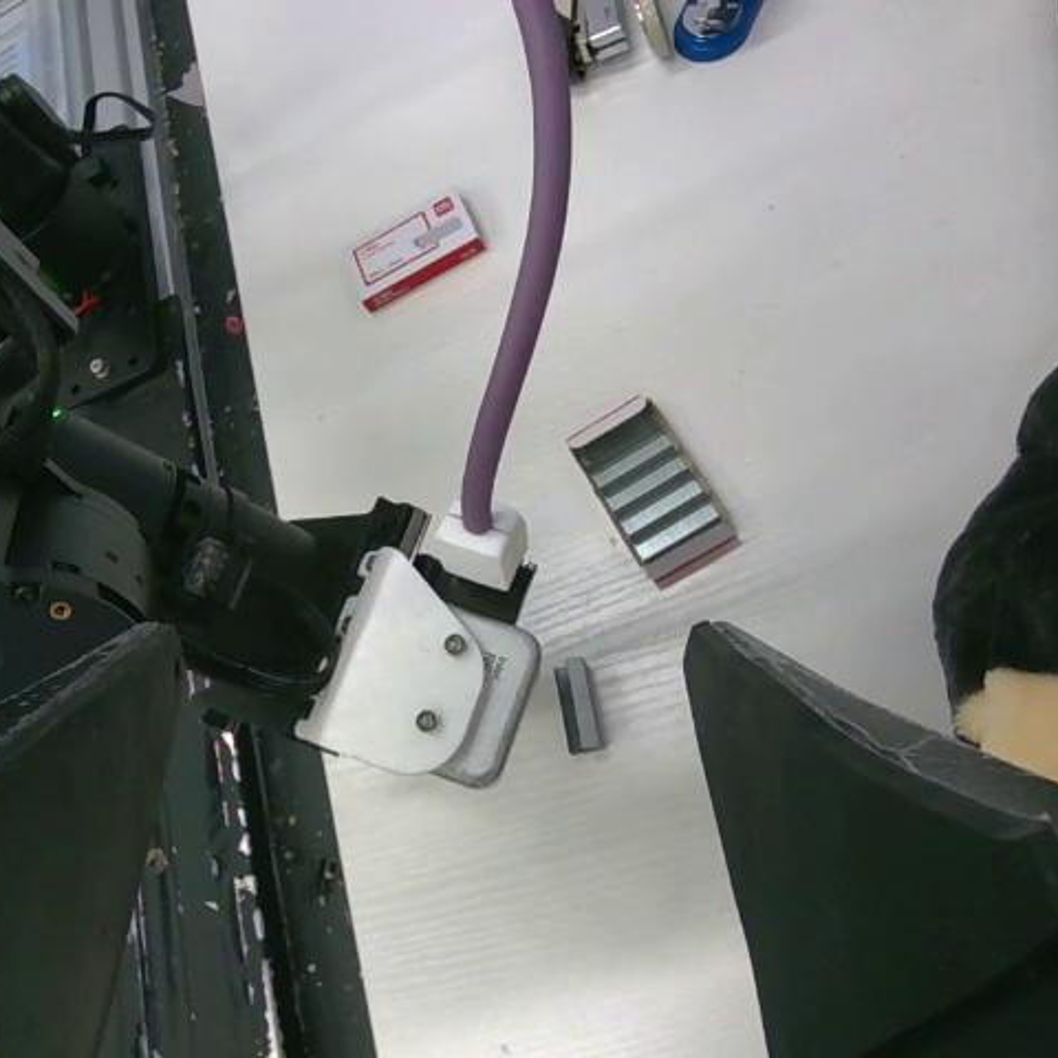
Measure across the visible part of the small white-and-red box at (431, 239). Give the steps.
Physical size: about 6.4 cm
Edge pixels: (360, 279), (472, 217)
Size in the image = sqrt((472 - 360)^2 + (279 - 217)^2) = 128 px
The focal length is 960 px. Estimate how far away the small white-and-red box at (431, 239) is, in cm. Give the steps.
Distance from the camera = focal length * physical size / size in the image = 960 * 6.4 / 128 = 48.0 cm
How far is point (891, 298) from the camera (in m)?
0.396
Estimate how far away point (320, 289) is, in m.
0.513
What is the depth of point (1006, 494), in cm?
31.5
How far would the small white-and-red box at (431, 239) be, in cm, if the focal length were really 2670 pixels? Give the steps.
Distance from the camera = focal length * physical size / size in the image = 2670 * 6.4 / 128 = 133.5 cm
